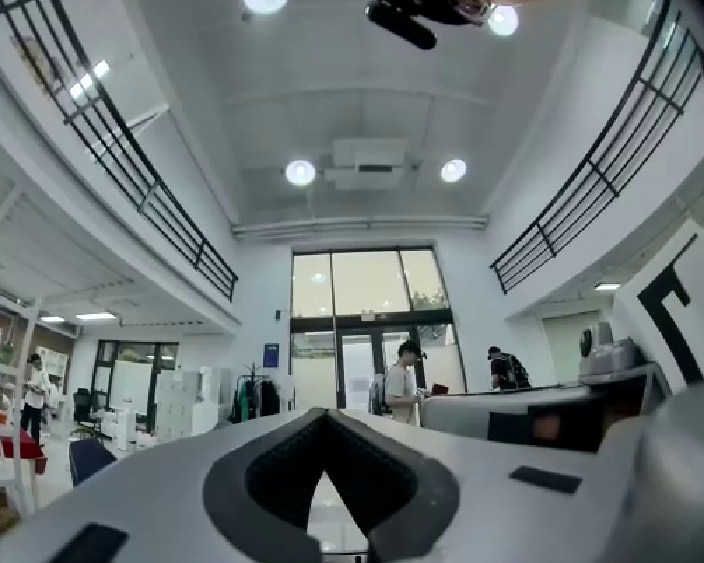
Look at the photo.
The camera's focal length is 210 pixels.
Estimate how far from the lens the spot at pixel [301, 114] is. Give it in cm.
343.3 centimeters

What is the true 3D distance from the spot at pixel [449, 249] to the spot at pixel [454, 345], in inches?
89.2 inches

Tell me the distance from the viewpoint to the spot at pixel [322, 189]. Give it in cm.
471.8 centimeters

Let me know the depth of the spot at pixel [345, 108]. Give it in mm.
3474 millimeters

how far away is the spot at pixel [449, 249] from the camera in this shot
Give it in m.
5.063 meters

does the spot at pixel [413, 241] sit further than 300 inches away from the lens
No

